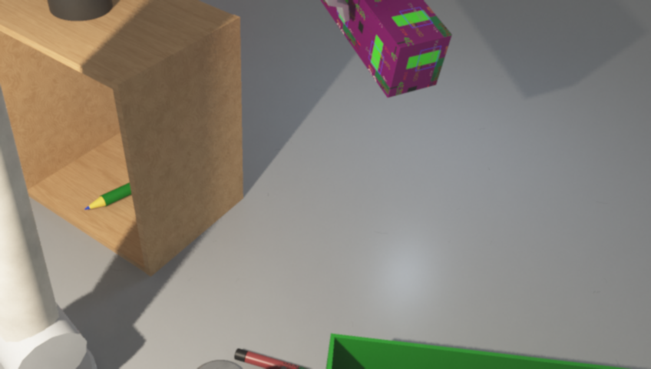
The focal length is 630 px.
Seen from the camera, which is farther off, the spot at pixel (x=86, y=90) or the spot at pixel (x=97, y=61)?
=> the spot at pixel (x=86, y=90)
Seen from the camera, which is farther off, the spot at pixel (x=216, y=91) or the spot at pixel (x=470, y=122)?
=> the spot at pixel (x=470, y=122)
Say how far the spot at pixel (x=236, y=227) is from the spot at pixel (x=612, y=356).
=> ~56.3 cm
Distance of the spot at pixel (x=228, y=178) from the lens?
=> ~95.2 cm
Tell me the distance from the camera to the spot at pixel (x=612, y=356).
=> ~84.7 cm
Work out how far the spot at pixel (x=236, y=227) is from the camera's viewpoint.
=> ~97.1 cm
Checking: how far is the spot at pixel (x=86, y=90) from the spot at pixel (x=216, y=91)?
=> ~29.0 cm
